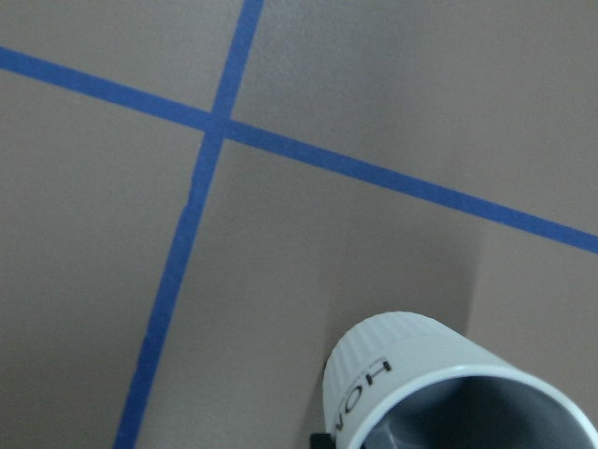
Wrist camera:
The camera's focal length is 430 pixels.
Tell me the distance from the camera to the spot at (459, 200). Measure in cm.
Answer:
About 23.8 cm
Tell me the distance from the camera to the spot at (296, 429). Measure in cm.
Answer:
About 22.0 cm
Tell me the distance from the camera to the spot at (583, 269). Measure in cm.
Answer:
About 24.9 cm
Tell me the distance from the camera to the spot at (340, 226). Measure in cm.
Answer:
About 22.7 cm
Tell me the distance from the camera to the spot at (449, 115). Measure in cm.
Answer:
About 23.9 cm
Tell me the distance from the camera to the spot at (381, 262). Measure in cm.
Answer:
About 23.0 cm
